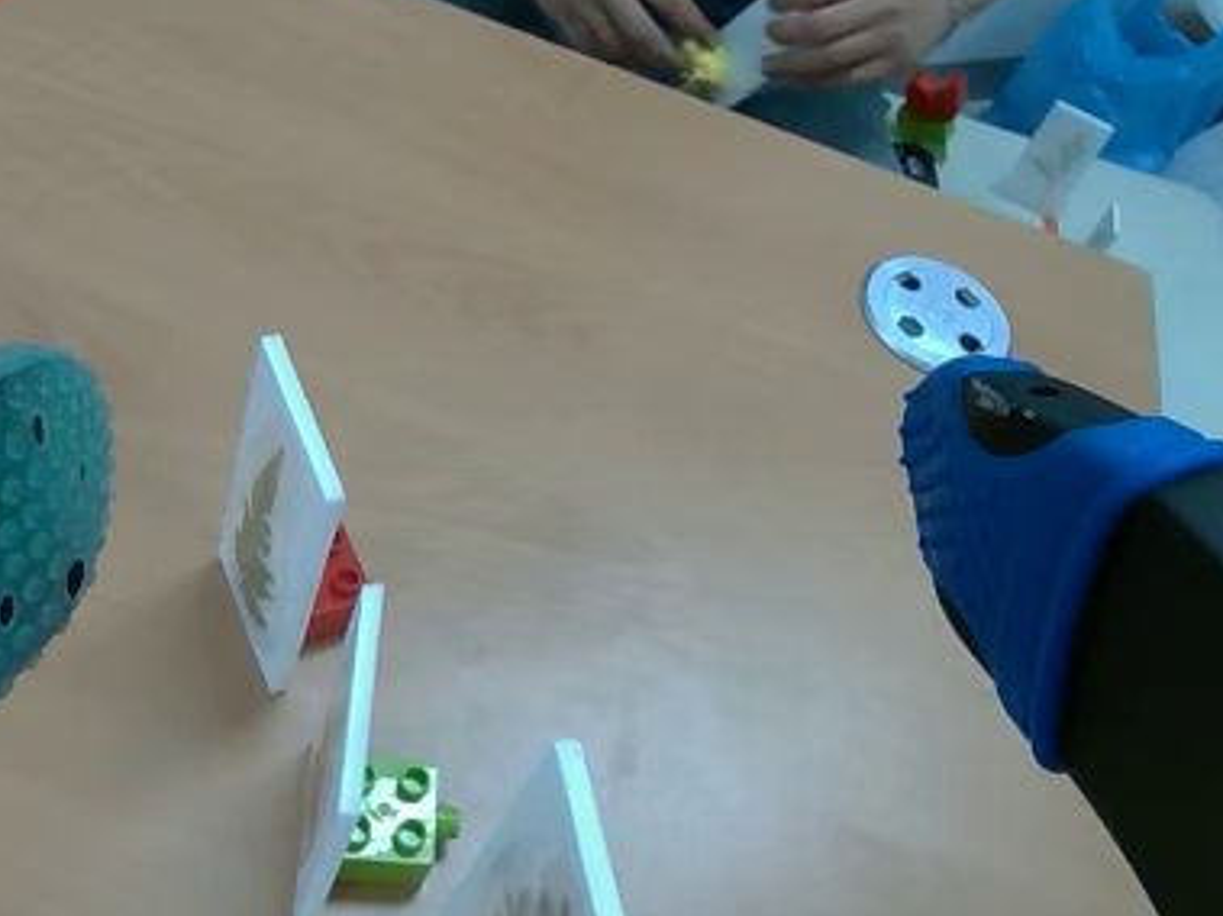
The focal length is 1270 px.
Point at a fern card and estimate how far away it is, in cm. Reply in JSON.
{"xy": [279, 520], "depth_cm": 37.1}
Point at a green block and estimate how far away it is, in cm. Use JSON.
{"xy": [401, 830], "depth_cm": 37.8}
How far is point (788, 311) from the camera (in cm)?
60.2
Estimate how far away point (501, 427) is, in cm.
51.0
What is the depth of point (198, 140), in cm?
56.2
